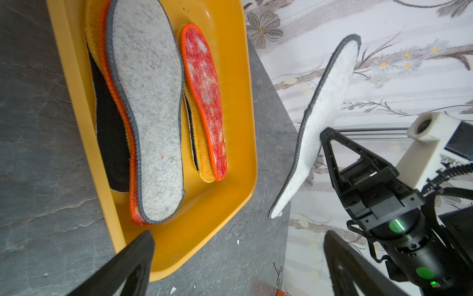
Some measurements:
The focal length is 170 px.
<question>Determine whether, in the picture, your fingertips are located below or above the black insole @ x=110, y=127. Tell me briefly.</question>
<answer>The fingertips appear below the black insole @ x=110, y=127 in the picture.</answer>
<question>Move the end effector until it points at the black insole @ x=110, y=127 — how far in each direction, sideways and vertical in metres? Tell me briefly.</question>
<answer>Approximately 0.140 m left and 0.025 m up.</answer>
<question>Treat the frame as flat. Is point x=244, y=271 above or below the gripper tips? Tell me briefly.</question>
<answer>In the frame, point x=244, y=271 is below the gripper tips.</answer>
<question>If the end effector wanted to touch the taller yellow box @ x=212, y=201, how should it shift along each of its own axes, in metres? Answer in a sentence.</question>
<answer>It's 0.049 m left, 0.124 m down and 0.155 m forward.</answer>
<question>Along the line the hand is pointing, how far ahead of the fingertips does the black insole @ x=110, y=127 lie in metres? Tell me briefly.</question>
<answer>The black insole @ x=110, y=127: 0.105 m.</answer>
